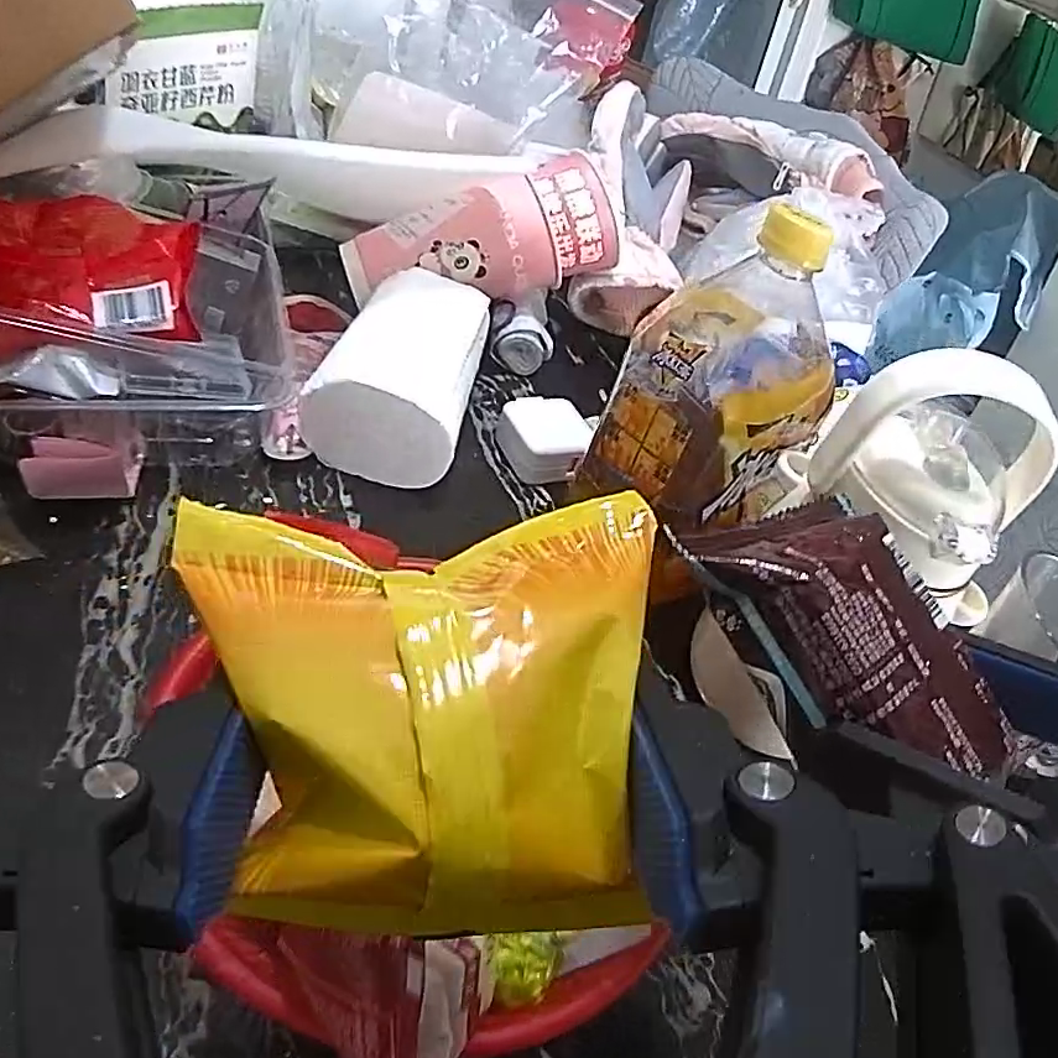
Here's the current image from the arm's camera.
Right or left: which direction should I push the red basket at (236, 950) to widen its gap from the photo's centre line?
Left.
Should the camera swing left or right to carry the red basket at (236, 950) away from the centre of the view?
Right.
